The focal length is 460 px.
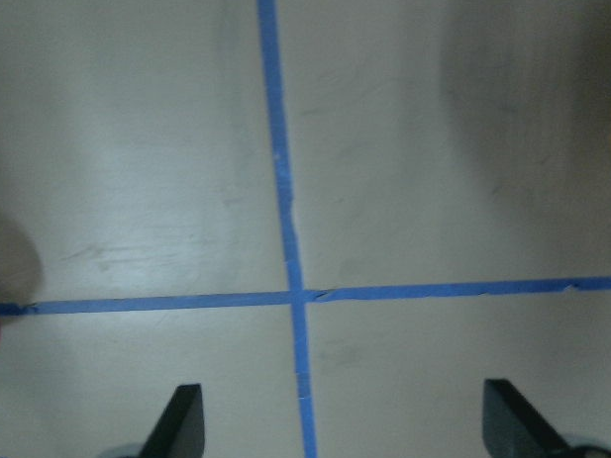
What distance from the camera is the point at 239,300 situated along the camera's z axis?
304 mm

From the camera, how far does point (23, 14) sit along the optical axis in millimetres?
241

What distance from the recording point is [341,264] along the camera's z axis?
0.292 meters

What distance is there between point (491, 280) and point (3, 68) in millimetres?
313

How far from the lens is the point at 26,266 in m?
0.298

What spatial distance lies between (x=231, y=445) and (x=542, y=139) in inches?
11.94

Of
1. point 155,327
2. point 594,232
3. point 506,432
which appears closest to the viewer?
point 506,432

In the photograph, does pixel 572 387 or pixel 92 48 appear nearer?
pixel 92 48

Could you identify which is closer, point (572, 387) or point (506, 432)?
point (506, 432)

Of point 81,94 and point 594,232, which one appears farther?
point 594,232

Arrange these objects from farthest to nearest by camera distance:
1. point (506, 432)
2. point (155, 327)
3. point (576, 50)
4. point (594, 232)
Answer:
point (155, 327) → point (594, 232) → point (576, 50) → point (506, 432)

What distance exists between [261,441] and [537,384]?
8.07 inches

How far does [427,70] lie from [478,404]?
236 millimetres

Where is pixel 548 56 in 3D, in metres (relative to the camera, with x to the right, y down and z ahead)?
(0.128, -0.091, 0.243)

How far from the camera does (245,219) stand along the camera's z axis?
0.282m

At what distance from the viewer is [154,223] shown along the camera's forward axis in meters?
0.284

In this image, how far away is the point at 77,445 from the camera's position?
357mm

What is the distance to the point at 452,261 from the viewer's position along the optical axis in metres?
0.289

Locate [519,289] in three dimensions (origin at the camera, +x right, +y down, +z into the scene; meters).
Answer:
(0.137, 0.039, 0.296)

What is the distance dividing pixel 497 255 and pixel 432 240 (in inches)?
1.68

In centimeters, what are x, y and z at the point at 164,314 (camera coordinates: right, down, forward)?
(-9.4, 5.7, 30.9)

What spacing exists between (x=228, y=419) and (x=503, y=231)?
0.235 m

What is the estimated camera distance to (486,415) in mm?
143
